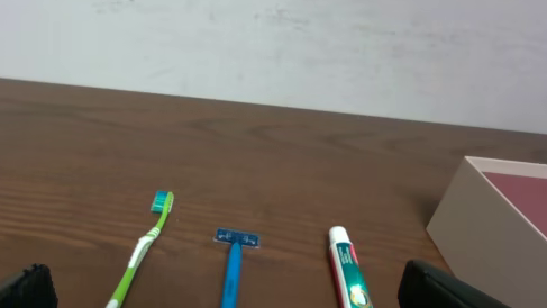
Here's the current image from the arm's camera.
Operator: Fill the blank with right or left so the sentence is incorrect for the camera view: 'The gripper is not to the ___ of the green toothbrush at x=162, y=206.'
Robot: Right
Operator: Scanning the gripper left-to-right across the camera view, does it line up with the green toothbrush at x=162, y=206 before or after crossing where it is now?
Robot: Before
Operator: After spinning the image a full circle, would the white box at x=501, y=227 lie left or right of centre?
Robot: Right
